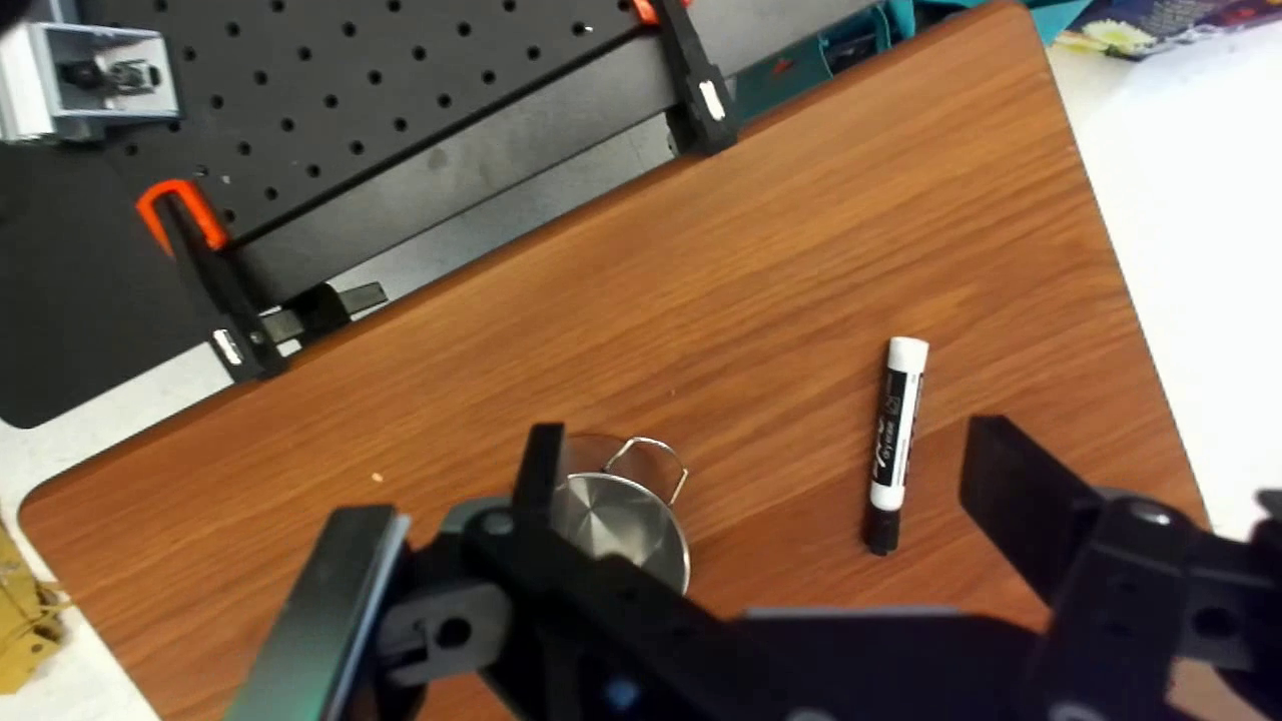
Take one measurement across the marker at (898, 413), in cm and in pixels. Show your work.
True size ≈ 12.3 cm
Edges: (876, 553), (910, 338)
Size in the image = √((910 - 876)² + (553 - 338)²) = 218 px
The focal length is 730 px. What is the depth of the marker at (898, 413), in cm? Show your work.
Distance = focal length · true size / size in the image = 730 · 12.3 / 218 = 41.2 cm
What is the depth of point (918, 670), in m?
0.09
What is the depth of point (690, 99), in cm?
37.6
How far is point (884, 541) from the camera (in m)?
0.41
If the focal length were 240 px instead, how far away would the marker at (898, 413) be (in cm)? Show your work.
Distance = focal length · true size / size in the image = 240 · 12.3 / 218 = 13.5 cm
